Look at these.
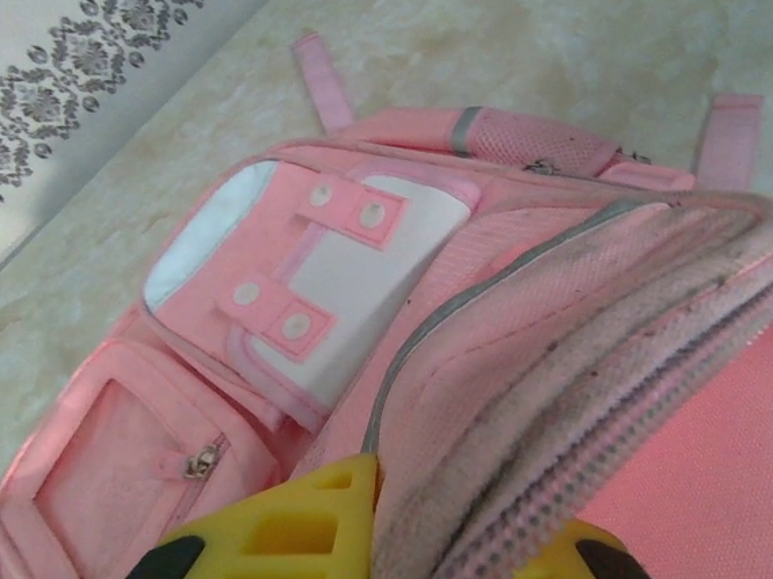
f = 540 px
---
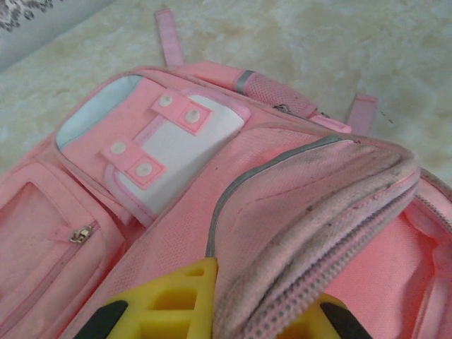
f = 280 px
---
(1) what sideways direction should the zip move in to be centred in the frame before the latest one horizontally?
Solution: left
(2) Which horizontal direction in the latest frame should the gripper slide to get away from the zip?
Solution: right
